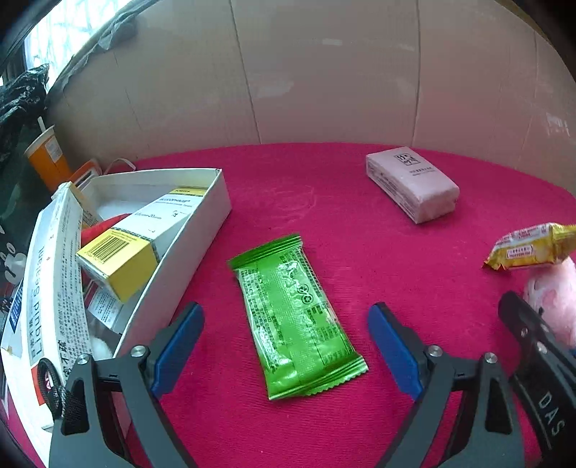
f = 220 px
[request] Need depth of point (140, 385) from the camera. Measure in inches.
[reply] roughly 1.9 in
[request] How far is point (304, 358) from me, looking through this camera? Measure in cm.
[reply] roughly 9.3 cm
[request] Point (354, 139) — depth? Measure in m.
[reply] roughly 0.232 m
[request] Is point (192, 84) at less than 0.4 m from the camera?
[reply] yes
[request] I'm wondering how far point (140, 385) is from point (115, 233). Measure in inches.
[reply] roughly 4.0 in
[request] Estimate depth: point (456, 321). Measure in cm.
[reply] roughly 9.4 cm
